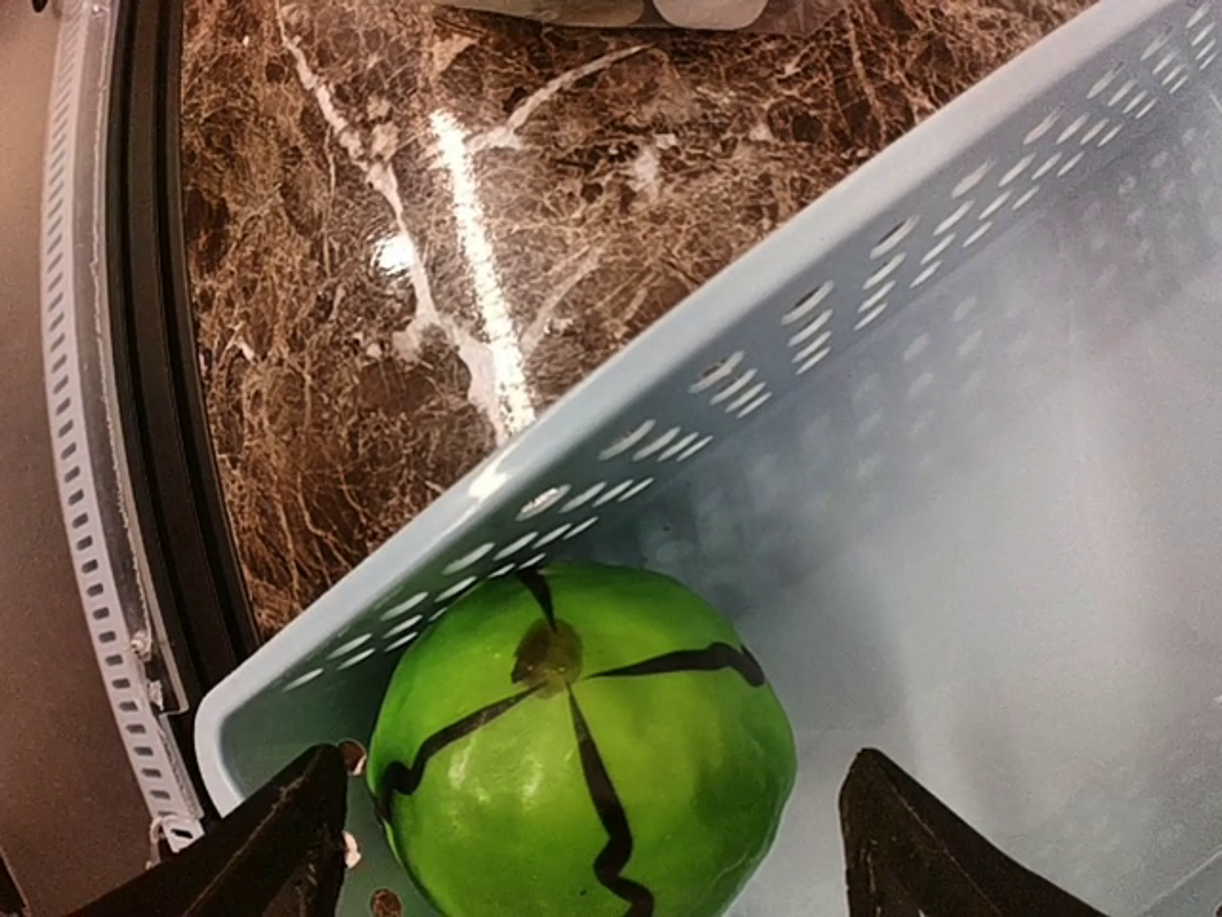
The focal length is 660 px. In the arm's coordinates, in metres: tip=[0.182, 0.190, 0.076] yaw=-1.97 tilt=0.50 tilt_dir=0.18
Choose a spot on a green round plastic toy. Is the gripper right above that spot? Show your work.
Green round plastic toy: at (583, 755)
Going straight down, the gripper lands at: (595, 791)
Error right in the picture ≈ 0.001 m
Error up in the picture ≈ 0.012 m
Picture right, in the arm's axes = (cos(yaw), sin(yaw)) = (cos(-1.97), sin(-1.97)) = (-0.389, -0.921)
Picture up, in the arm's axes = (-sin(yaw), cos(yaw)) = (0.921, -0.389)
Move = error right × picture right + error up × picture up = 0.001 × (-0.389, -0.921) + 0.012 × (0.921, -0.389) = (0.011, -0.006) m
New position = tip + move = (0.182, 0.190) + (0.011, -0.006) = (0.193, 0.184) m
Distance to move = √(0.011² + (-0.006)²) = 0.013 m
Lined up (within 0.02 m)? 0.013 < 0.02, so yes
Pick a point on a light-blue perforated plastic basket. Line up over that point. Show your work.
Light-blue perforated plastic basket: at (919, 440)
Going straight down, the gripper lands at: (595, 791)
Error right in the picture ≈ 0.057 m
Error up in the picture ≈ 0.055 m
Picture right, in the arm's axes = (cos(yaw), sin(yaw)) = (cos(-1.97), sin(-1.97)) = (-0.389, -0.921)
Picture up, in the arm's axes = (-sin(yaw), cos(yaw)) = (0.921, -0.389)
Move = error right × picture right + error up × picture up = 0.057 × (-0.389, -0.921) + 0.055 × (0.921, -0.389) = (0.028, -0.074) m
New position = tip + move = (0.182, 0.190) + (0.028, -0.074) = (0.210, 0.116) m
Distance to move = √(0.028² + (-0.074)²) = 0.079 m
Lined up before moving (within 0.02 m)? 0.079 ≥ 0.02, so no
